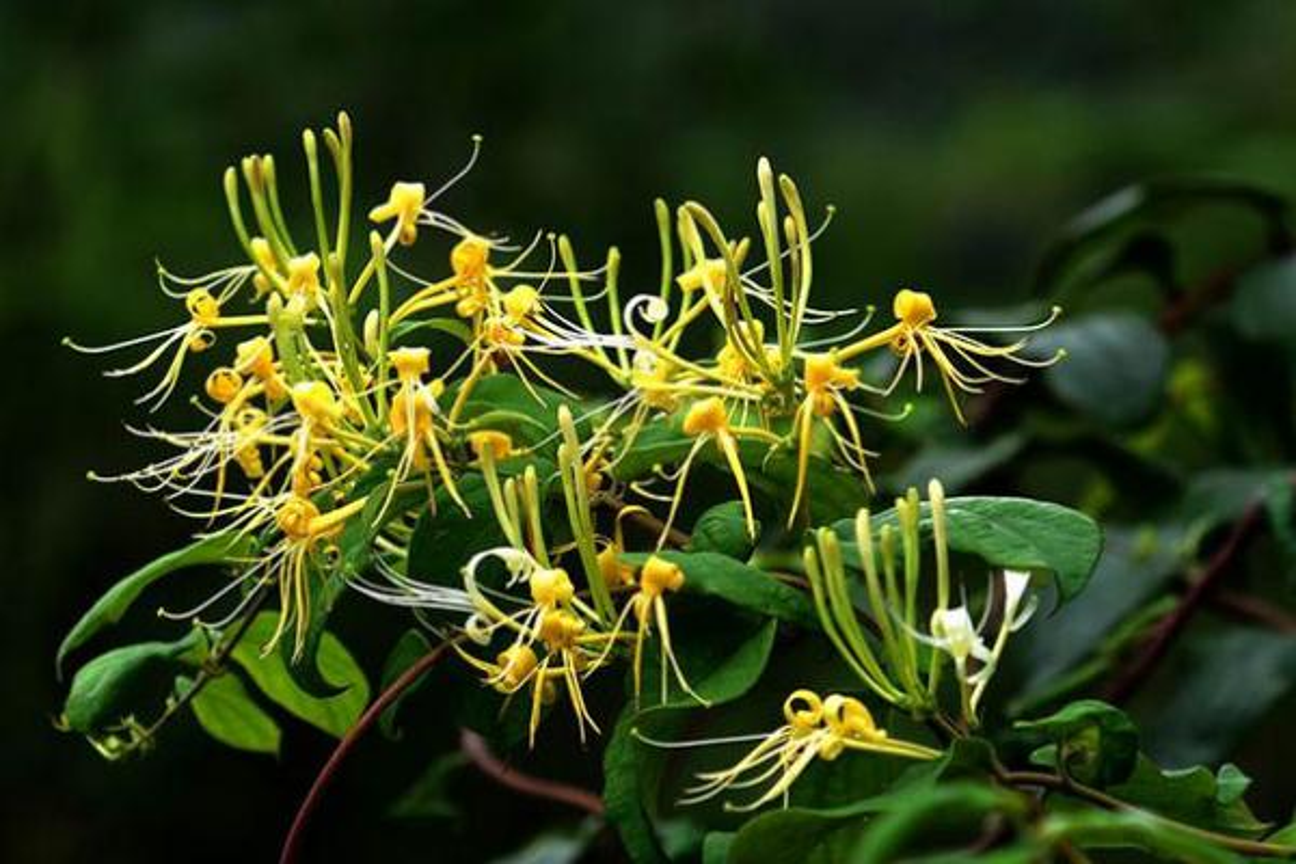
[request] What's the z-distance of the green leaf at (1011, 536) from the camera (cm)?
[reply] It's about 45.8 cm away.
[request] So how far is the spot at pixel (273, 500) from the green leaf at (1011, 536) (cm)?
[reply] Approximately 11.3 cm.
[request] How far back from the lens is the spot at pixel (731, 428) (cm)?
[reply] 46.8 cm.
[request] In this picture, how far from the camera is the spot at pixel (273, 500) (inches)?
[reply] 19.0 in.
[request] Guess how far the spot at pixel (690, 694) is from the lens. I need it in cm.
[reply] Maybe 45.5 cm.
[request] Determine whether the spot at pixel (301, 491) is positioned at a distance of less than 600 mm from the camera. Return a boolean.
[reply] True
